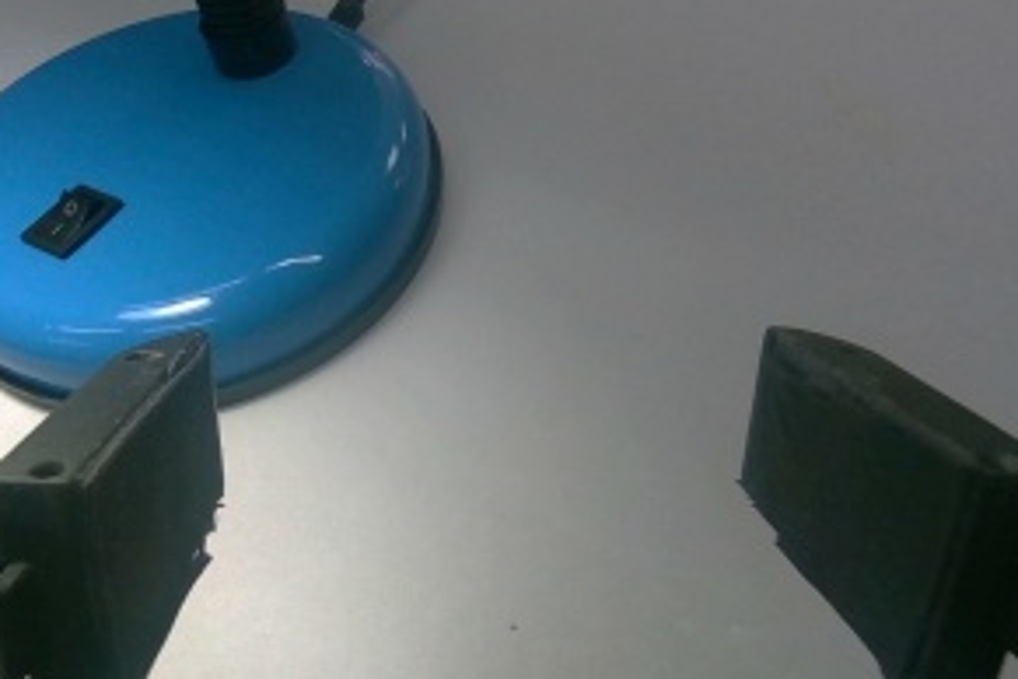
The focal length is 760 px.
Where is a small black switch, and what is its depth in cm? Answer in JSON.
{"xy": [82, 211], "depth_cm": 18.5}
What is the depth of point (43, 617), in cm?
6.9
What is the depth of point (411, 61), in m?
0.250
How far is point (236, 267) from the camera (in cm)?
17.4
